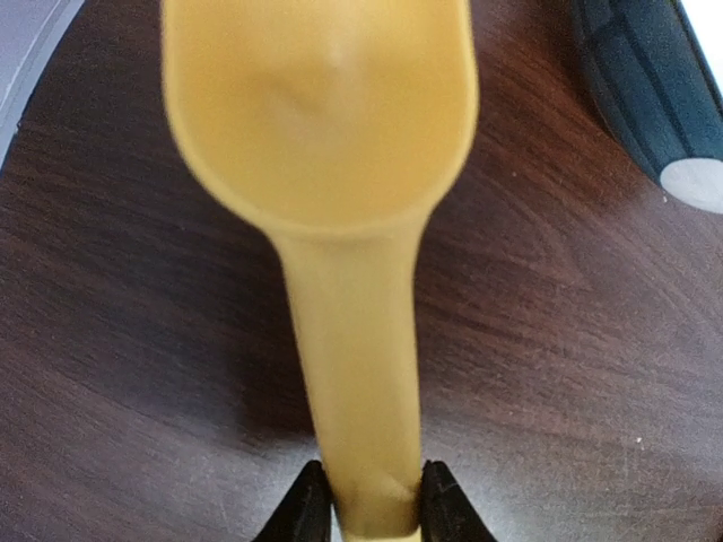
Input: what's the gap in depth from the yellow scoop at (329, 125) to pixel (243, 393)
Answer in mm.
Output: Depth difference is 45 millimetres.
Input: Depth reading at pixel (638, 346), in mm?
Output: The depth is 130 millimetres.
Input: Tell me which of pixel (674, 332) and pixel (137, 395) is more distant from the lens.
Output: Pixel (674, 332) lies farther out.
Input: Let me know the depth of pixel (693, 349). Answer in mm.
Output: 140 millimetres from the camera.
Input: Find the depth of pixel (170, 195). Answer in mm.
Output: It's 93 millimetres away.
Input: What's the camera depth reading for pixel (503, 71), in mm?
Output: The depth is 108 millimetres.
